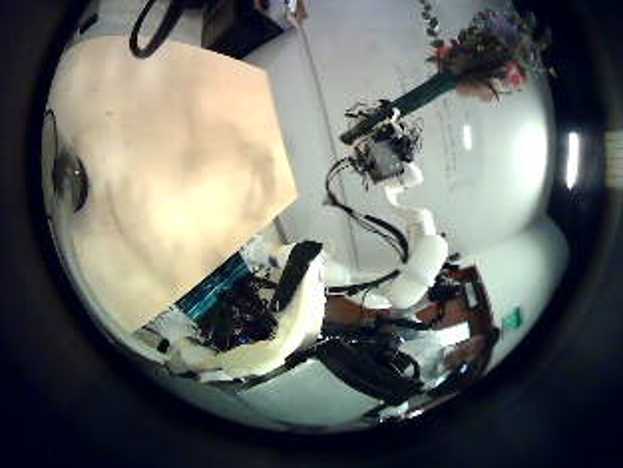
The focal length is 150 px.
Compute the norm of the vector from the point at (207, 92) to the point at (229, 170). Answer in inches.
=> 11.5
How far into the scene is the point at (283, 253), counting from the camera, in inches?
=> 22.2
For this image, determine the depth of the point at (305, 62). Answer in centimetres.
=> 62.4
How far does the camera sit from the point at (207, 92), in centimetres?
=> 28.1
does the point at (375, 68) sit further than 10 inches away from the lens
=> Yes.
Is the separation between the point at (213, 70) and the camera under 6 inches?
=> No.
